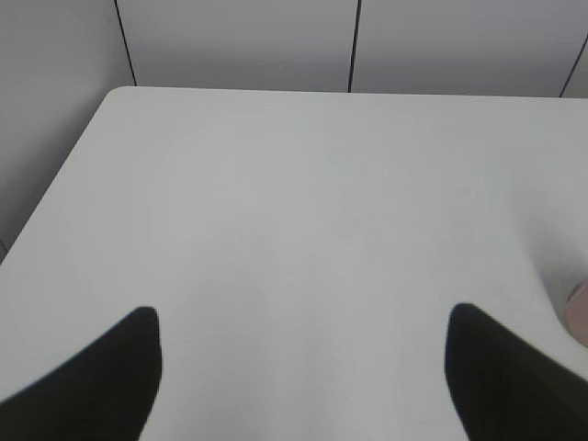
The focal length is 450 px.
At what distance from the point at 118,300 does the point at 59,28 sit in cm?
40.1

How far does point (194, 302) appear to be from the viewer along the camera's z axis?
45.6cm

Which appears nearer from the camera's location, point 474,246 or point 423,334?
point 423,334

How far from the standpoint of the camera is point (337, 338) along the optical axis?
1.408 feet

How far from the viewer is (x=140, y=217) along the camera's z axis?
544 millimetres

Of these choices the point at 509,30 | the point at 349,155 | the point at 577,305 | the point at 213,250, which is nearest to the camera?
the point at 577,305

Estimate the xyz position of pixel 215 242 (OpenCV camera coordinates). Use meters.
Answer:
(-0.090, 0.042, 0.516)

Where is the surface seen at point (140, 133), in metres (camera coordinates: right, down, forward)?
(-0.227, -0.106, 0.671)

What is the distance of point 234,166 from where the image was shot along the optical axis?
0.619m

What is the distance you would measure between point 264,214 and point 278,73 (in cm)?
36.1

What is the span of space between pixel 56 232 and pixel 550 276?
55.0 centimetres

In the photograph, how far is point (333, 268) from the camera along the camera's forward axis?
491 mm

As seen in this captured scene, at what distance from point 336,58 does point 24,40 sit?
0.469 m

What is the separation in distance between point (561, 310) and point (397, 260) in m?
0.165

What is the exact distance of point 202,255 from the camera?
50.1cm

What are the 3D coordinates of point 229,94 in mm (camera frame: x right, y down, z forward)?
(-109, -188, 763)

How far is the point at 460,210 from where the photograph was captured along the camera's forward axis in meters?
0.561

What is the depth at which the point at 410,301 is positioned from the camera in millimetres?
461

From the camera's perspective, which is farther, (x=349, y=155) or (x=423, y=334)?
(x=349, y=155)

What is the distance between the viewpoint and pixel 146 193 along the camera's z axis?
576mm

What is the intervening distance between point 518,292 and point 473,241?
3.00 inches

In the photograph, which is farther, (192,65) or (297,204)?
(192,65)

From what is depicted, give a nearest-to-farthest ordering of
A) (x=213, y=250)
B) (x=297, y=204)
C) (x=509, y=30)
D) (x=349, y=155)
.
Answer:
(x=213, y=250) < (x=297, y=204) < (x=349, y=155) < (x=509, y=30)
